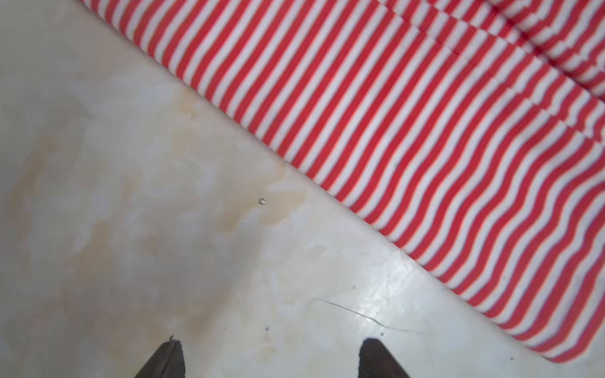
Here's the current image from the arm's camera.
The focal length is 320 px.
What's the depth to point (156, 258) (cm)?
Its depth is about 17.0 centimeters.
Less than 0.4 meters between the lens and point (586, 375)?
yes
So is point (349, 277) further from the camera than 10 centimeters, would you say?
yes
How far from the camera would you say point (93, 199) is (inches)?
It's 6.5 inches away.
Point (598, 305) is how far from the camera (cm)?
Close to 18.4 centimeters.
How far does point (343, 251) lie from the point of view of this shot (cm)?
That's 17.5 centimeters.
